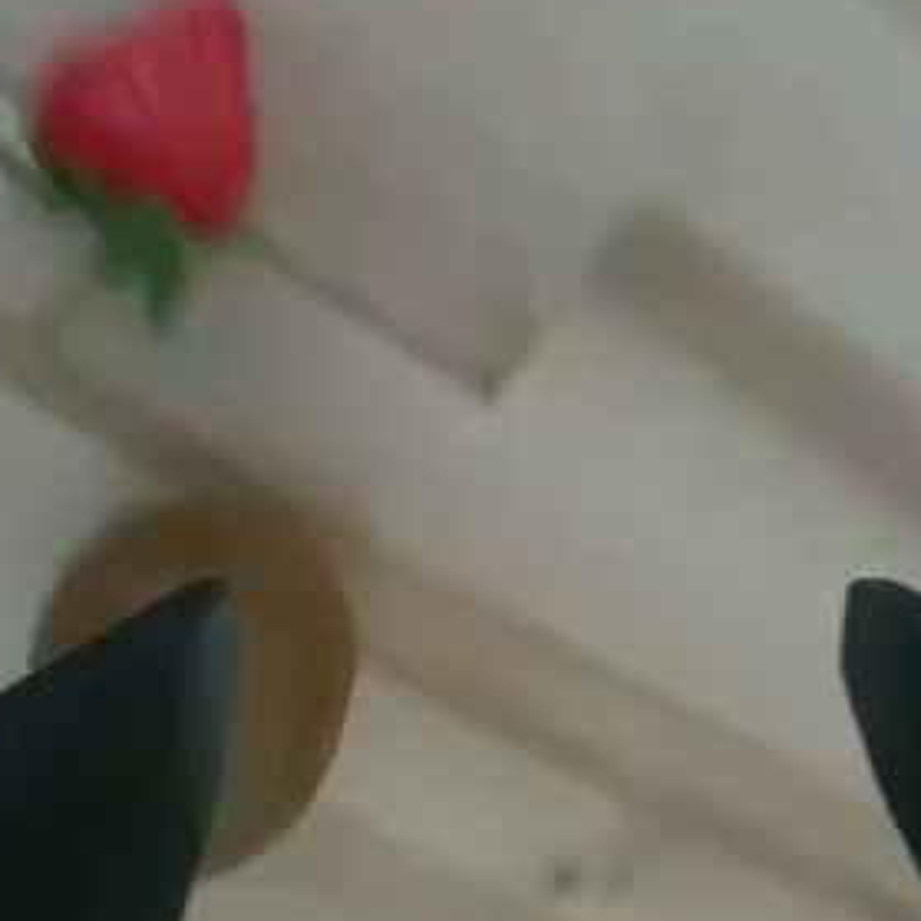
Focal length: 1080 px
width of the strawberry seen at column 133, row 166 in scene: 34 mm
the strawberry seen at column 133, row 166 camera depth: 145 mm
